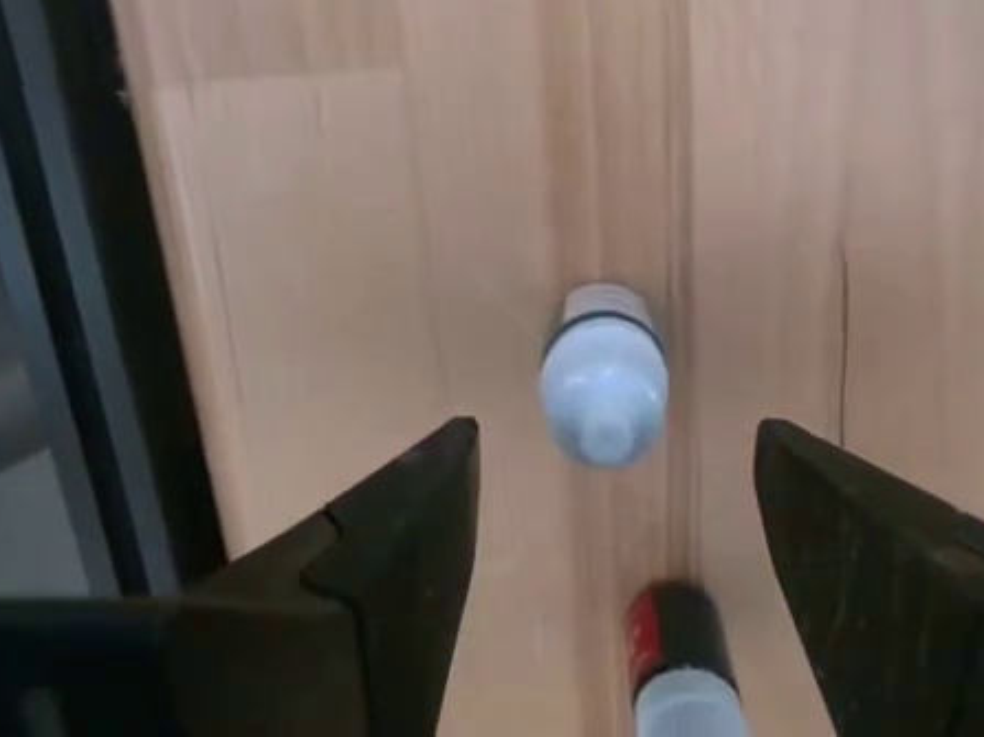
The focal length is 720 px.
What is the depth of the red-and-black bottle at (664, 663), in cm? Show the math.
Physical span ≈ 1.7 cm
Edges: (631, 668), (727, 656)
Span in pixels = √((727 − 631)² + (668 − 656)²) = 97 px
Distance from the camera = focal length × physical span / span in pixels = 720 × 1.7 / 97 = 12.6 cm
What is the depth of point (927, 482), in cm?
13.2
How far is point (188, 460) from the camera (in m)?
0.137
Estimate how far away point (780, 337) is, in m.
0.125
